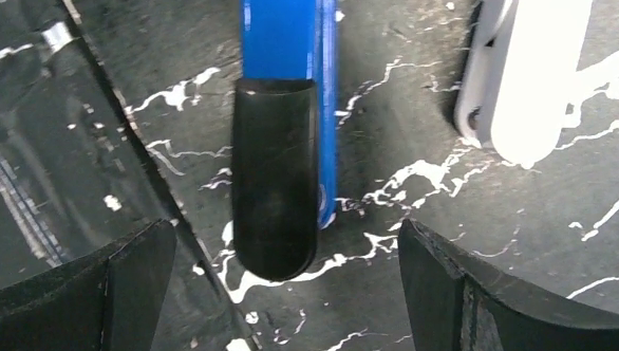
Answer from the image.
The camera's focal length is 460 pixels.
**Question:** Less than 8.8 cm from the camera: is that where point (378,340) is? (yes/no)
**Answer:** No.

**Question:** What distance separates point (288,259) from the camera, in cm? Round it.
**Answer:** 14 cm.

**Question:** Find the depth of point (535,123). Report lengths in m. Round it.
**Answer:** 0.15 m.

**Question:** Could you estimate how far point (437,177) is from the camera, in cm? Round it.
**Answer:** 19 cm.

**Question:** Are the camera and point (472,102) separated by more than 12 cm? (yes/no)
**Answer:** Yes.

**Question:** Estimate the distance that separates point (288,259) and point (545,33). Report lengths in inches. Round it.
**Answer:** 4 in.

